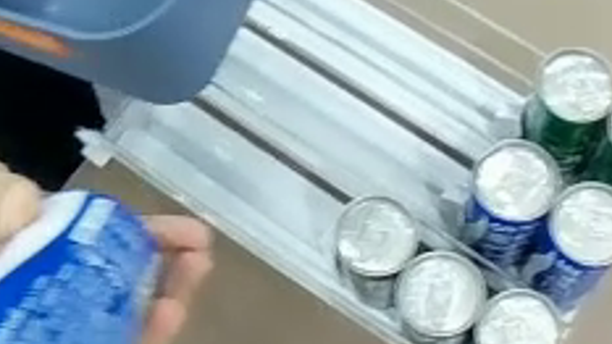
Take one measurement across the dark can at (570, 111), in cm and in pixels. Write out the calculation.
Physical size ≈ 4.8 cm
Opposite edges: (532, 96), (603, 124)
Apparent size = √((603 − 532)² + (124 − 96)²) = 76 px
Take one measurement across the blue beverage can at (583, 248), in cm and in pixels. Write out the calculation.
Physical size ≈ 4.9 cm
Opposite edges: (549, 216), (608, 271)
Apparent size = √((608 − 549)² + (271 − 216)²) = 81 px
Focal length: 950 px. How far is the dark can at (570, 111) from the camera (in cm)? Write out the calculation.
Distance = focal length × physical size ÷ apparent size = 950 × 4.8 ÷ 76 = 60.0 cm
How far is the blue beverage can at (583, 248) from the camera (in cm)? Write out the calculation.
Distance = focal length × physical size ÷ apparent size = 950 × 4.9 ÷ 81 = 57.5 cm
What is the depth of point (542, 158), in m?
0.562
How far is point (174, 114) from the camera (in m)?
0.733
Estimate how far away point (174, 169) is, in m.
0.719
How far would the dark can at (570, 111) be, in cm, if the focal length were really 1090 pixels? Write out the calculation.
Distance = focal length × physical size ÷ apparent size = 1090 × 4.8 ÷ 76 = 68.8 cm
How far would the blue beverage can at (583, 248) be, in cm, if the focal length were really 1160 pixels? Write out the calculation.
Distance = focal length × physical size ÷ apparent size = 1160 × 4.9 ÷ 81 = 70.2 cm
